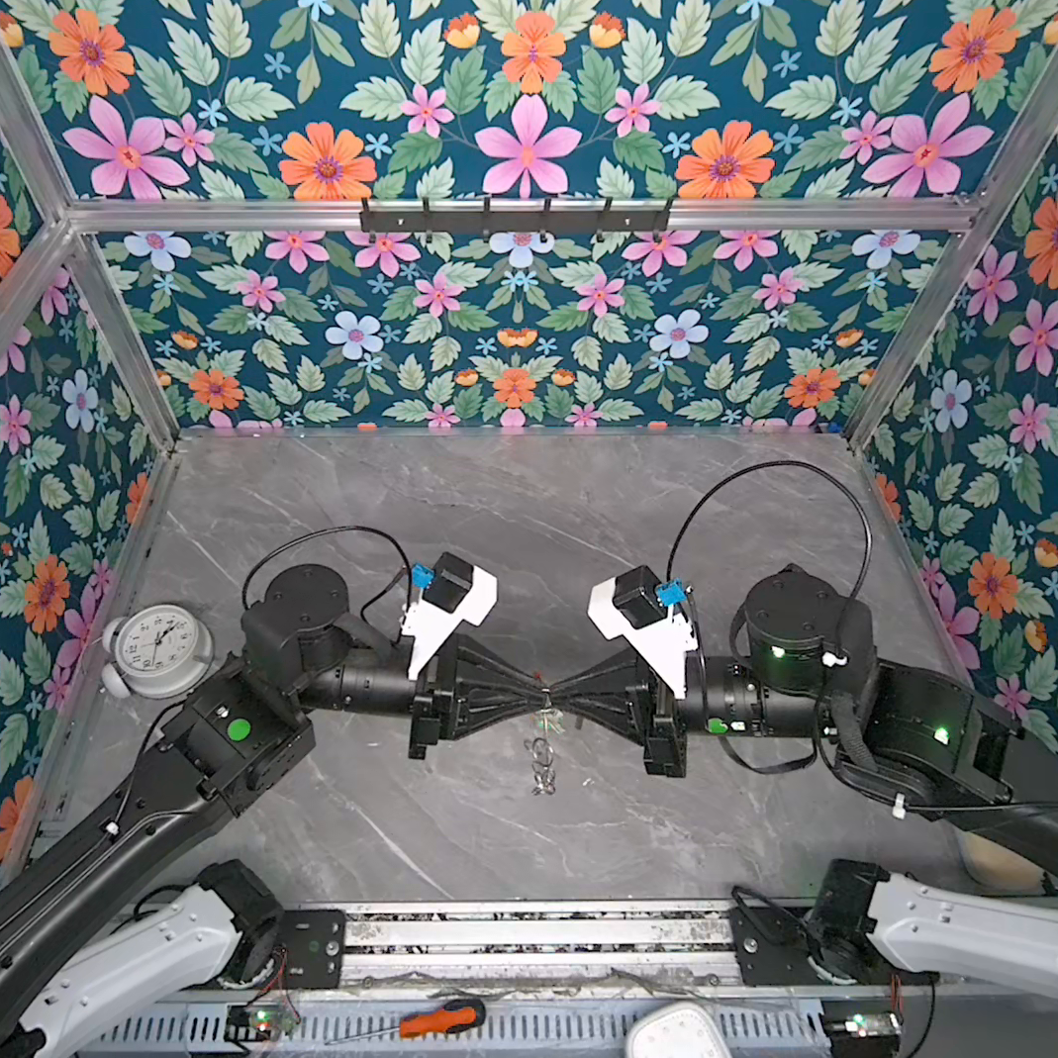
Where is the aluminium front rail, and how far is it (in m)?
(639, 945), 0.768 m
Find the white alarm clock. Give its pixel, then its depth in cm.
(155, 650), 92.8 cm
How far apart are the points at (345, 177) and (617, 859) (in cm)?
88.6
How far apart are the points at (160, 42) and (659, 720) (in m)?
0.866
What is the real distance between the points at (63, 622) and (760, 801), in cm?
93.0
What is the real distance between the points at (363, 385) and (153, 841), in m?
0.839
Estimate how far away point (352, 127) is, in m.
0.869
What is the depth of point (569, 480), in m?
1.174
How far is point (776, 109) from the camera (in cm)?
86.3
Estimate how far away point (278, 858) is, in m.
0.819
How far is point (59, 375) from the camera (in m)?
0.978
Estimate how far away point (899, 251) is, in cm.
101.5
